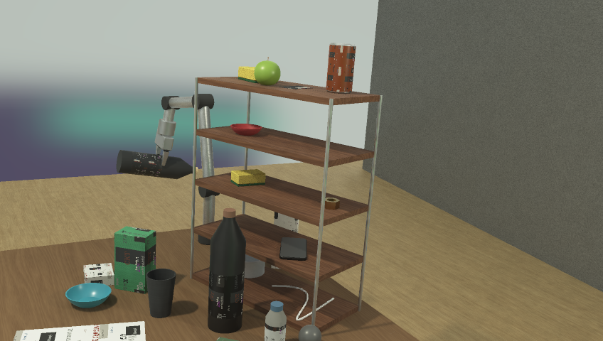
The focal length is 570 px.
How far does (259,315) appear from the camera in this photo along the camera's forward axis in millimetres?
1541

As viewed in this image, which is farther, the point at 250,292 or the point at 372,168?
the point at 250,292

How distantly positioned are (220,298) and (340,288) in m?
0.454

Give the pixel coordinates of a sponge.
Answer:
(247, 177)

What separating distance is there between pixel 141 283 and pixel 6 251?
546 millimetres

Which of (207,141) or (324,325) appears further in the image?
(207,141)

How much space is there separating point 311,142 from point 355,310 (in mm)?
480

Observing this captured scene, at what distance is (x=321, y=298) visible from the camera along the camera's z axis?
163.5 centimetres

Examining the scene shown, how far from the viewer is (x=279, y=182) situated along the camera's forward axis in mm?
1694

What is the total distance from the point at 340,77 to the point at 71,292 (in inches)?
36.05

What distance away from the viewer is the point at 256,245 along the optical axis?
5.231 feet

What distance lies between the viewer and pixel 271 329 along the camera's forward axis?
135.4 cm

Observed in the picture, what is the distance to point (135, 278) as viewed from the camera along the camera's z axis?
1.611 meters

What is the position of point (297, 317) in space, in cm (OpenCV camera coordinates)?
(-1.0, 38.4, 150.5)

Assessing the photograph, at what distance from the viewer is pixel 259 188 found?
63.75 inches

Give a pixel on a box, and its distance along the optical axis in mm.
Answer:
[134,258], 1598 mm

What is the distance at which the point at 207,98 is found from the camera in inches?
76.81

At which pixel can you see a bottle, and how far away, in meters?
(275, 322), 1.348 meters

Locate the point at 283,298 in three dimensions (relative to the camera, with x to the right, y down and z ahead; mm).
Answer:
(-51, 360, 1614)

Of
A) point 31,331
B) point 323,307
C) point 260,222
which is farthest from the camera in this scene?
point 260,222

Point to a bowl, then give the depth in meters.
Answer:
(88, 294), 1.572 meters
